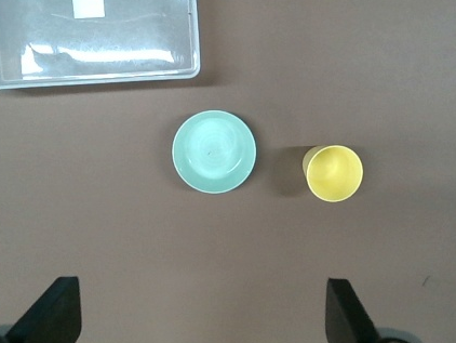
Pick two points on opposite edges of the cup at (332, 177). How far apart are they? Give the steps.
Real size: about 7.8 cm
Edges: (332, 145), (332, 201)
Size in pixels = 201 - 145 = 56 px
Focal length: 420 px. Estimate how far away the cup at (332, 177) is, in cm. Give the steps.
Distance = focal length * real size / size in pixels = 420 * 7.8 / 56 = 58.5 cm
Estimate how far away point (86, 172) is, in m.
0.64
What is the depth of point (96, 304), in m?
0.67
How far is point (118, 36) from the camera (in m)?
0.62
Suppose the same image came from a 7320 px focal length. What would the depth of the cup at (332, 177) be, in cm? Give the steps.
Distance = focal length * real size / size in pixels = 7320 * 7.8 / 56 = 1019.6 cm
